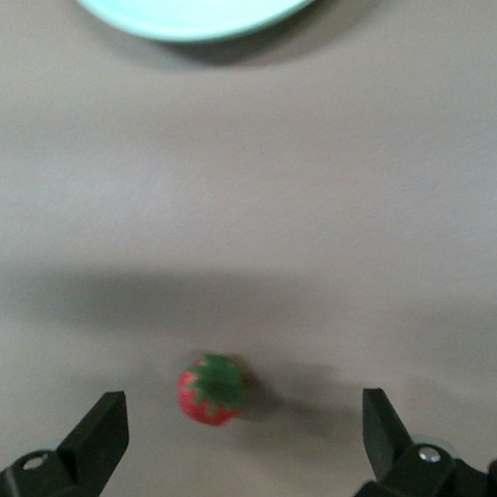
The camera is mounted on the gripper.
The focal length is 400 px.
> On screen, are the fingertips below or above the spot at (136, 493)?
above
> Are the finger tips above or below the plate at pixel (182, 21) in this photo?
below
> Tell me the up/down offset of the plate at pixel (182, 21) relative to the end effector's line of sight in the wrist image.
16.9 cm up
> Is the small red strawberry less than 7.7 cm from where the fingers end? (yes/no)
yes
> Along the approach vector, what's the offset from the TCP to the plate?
5.6 cm
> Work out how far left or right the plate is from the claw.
3.3 cm to the left
